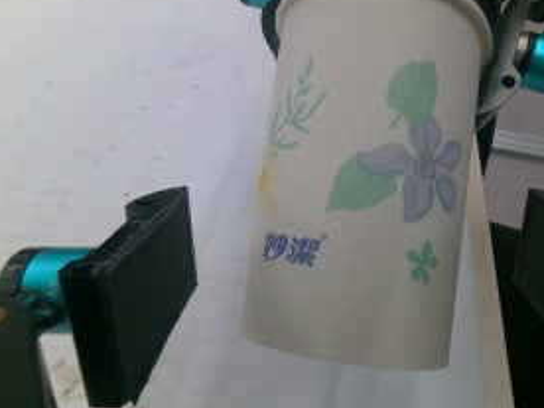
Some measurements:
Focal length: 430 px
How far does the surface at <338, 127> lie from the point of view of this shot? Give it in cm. around 10.0 cm
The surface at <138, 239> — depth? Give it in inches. around 3.3 in
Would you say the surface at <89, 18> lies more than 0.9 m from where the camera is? no
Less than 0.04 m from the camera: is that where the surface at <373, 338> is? no
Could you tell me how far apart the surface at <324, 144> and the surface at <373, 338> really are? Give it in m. around 0.046 m
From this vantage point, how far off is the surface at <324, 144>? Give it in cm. around 10.0 cm
